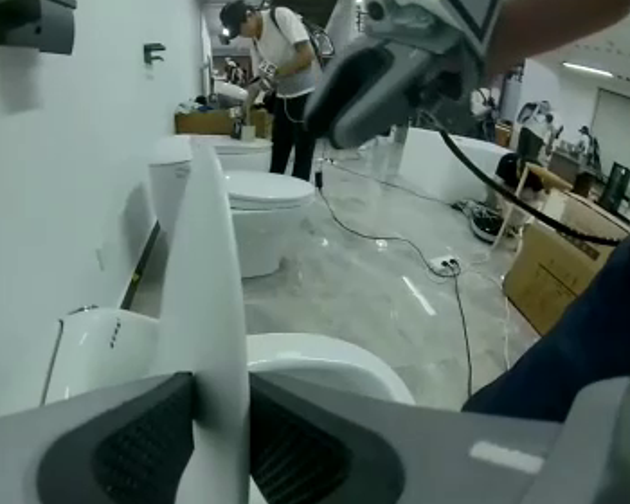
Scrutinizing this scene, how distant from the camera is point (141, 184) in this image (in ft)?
3.806

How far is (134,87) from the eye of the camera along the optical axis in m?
0.970

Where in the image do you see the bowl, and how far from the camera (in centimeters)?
[319,366], 51.1 centimeters

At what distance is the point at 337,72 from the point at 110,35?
3.552ft

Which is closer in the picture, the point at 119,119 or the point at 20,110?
the point at 20,110

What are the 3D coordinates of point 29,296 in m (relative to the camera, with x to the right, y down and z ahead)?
(-0.581, 0.104, 0.358)

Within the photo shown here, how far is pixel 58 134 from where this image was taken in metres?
0.442

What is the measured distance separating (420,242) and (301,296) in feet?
3.727

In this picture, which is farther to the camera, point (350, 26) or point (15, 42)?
point (350, 26)

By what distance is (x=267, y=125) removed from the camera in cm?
218.5

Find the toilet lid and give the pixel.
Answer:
(206, 272)

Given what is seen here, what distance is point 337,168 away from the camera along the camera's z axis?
11.028 ft

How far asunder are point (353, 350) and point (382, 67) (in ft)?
1.650

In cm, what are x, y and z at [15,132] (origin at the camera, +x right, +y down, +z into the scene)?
(-56.3, -25.0, 28.9)

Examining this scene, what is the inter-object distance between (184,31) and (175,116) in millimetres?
1348

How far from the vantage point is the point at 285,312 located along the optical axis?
47.86 inches

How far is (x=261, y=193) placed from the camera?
1127 millimetres

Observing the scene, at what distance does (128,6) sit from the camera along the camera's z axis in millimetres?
776
